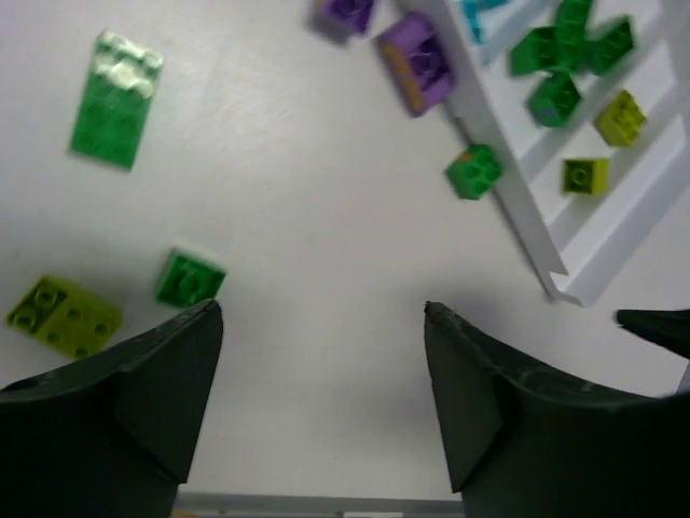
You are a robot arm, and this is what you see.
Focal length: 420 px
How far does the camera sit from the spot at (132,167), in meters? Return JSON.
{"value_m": 0.241}
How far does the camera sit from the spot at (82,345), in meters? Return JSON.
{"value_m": 0.231}
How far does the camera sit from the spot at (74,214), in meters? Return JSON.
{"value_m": 0.235}
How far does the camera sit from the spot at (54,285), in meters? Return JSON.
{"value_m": 0.222}
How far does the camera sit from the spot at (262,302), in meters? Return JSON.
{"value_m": 0.297}
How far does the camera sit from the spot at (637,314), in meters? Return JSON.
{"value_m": 0.217}
